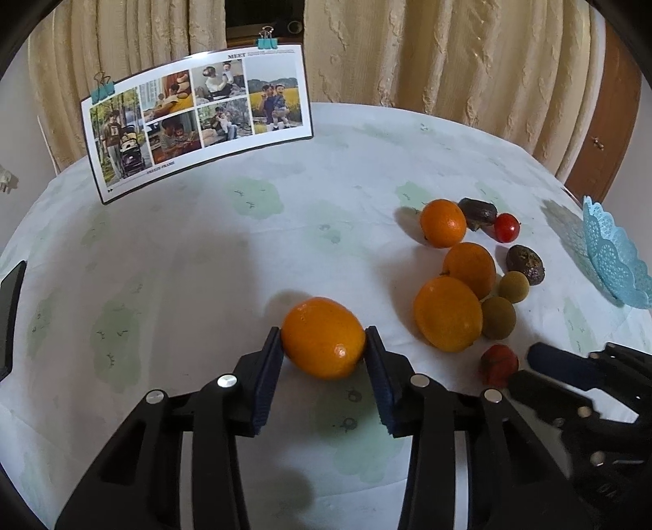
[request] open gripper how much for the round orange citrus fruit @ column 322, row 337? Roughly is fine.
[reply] 4 centimetres
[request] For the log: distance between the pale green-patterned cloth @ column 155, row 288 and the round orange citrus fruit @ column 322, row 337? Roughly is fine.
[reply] 13 centimetres
